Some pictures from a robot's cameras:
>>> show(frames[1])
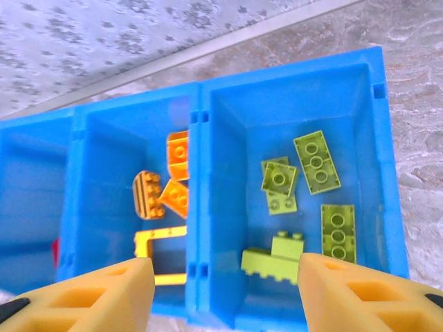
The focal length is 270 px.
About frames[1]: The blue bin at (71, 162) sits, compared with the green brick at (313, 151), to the left in the photo.
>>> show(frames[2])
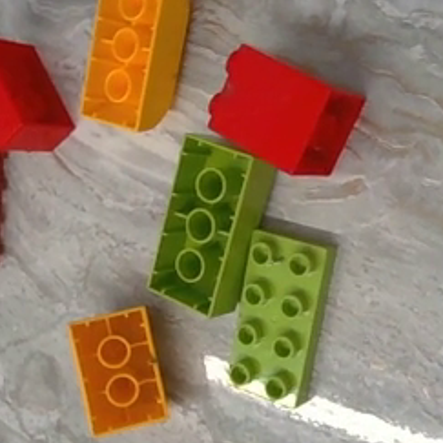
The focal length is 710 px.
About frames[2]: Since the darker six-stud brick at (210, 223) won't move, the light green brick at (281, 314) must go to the left in the image to meet it.
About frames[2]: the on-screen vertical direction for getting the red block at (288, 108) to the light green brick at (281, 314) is down
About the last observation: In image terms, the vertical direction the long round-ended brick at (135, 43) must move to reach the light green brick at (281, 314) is down.
